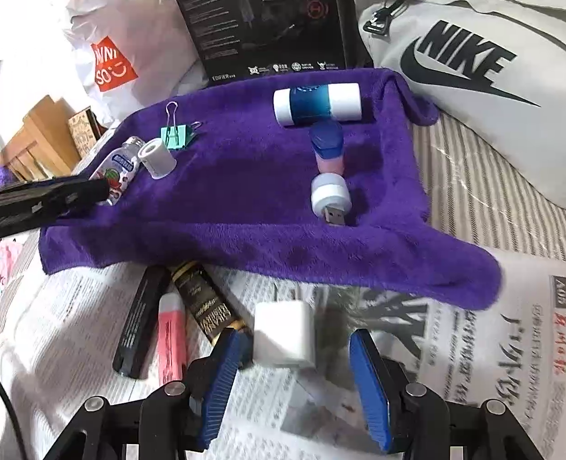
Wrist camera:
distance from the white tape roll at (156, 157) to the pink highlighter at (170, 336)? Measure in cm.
It's about 17.0 cm.
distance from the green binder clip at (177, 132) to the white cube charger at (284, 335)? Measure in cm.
It's about 24.7 cm.
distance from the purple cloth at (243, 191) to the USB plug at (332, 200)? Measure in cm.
It's about 7.7 cm.
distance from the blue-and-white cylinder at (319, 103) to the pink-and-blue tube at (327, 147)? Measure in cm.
It's about 7.5 cm.
